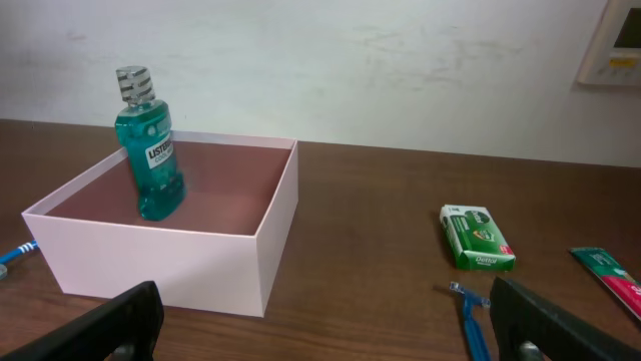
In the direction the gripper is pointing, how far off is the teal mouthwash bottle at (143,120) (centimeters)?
26.2 centimeters

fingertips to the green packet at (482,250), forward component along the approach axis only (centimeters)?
20.3 centimeters

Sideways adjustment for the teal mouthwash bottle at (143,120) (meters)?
Left: 0.185 meters

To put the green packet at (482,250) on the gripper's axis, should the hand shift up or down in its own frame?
Down

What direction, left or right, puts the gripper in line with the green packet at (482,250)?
Right

